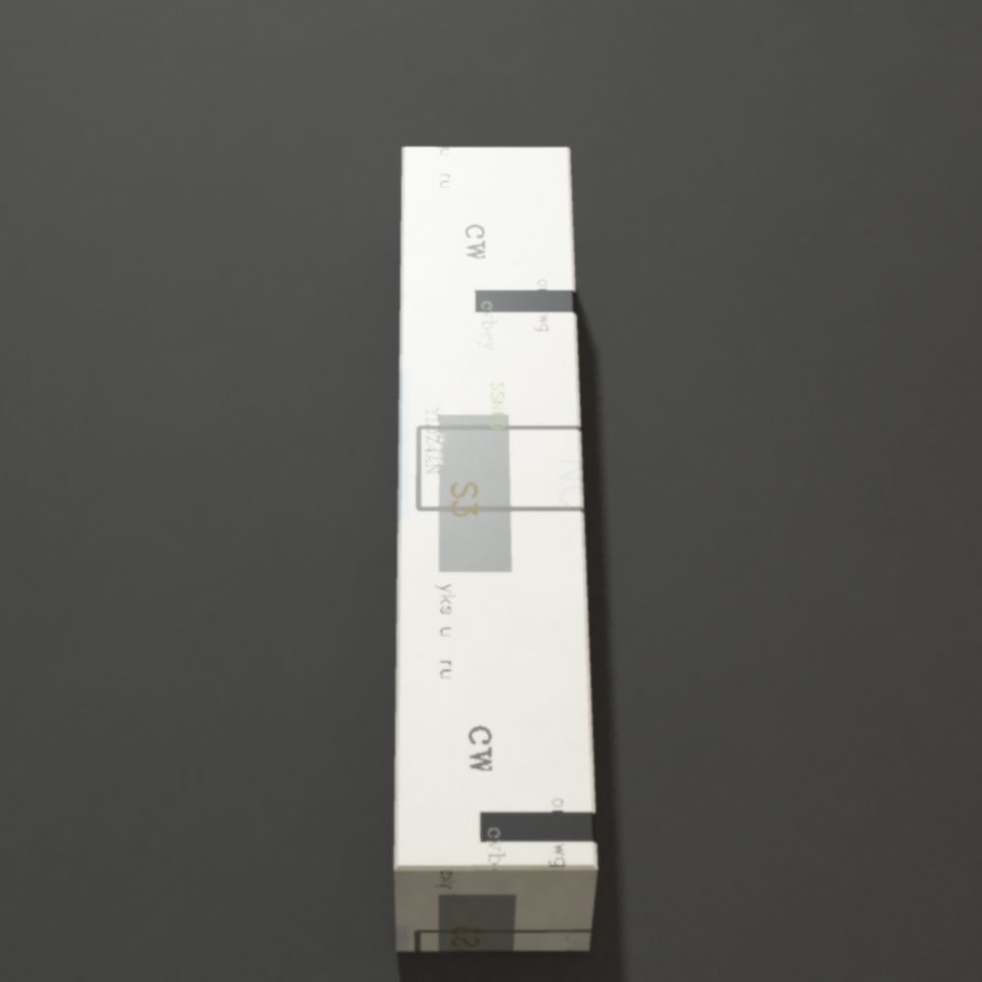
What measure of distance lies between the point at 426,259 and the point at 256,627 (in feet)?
0.313

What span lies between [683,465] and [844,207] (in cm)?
9.5

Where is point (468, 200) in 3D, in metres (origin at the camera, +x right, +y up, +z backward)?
(-0.005, 0.069, -0.638)

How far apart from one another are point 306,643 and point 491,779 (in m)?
0.080

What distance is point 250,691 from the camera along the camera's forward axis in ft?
1.976

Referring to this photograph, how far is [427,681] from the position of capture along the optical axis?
0.560 metres

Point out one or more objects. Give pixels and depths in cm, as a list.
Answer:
- box (491, 562): 57.8 cm

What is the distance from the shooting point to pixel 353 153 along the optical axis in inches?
27.48

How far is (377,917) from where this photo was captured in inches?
22.44

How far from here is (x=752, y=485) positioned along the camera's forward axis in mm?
638

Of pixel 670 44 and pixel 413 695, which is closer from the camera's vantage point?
pixel 413 695

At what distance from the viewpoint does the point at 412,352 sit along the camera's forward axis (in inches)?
24.05

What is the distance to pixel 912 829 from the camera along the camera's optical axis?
0.585 m

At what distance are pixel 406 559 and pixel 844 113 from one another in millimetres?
208

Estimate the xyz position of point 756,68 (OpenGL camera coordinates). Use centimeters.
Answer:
(7.2, 11.4, -71.8)

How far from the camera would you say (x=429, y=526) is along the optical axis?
22.94 inches

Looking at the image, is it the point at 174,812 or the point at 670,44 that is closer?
the point at 174,812
